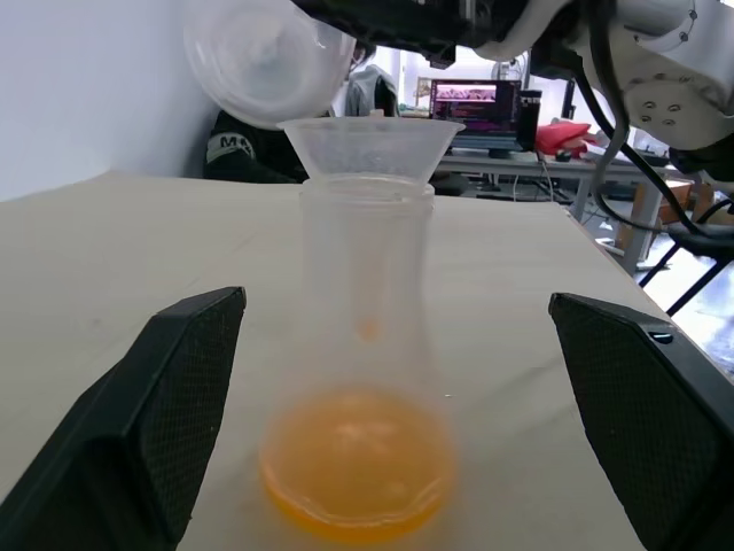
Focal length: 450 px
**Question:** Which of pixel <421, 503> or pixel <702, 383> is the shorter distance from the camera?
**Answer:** pixel <702, 383>

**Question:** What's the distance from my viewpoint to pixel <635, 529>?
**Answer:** about 69 millimeters

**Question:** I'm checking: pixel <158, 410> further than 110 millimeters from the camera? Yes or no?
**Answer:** no

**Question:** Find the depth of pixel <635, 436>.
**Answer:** about 70 millimeters

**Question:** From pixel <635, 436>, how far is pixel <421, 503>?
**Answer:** about 123 millimeters

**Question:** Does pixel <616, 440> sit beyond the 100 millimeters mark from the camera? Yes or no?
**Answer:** no

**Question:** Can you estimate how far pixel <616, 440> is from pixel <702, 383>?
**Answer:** about 19 millimeters

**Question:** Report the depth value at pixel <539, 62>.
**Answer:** about 217 millimeters

